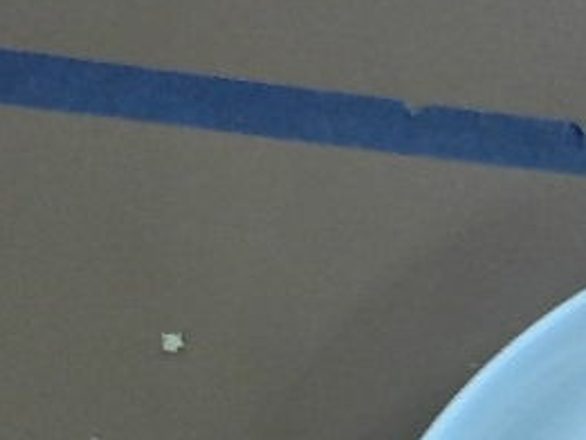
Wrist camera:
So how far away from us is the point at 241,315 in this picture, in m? 0.180 m
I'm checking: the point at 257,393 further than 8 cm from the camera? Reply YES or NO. YES
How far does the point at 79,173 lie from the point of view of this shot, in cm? 18.0 cm
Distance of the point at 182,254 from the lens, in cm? 18.0 cm
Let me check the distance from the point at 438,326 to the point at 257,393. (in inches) 1.3 in
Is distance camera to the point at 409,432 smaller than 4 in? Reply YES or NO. NO
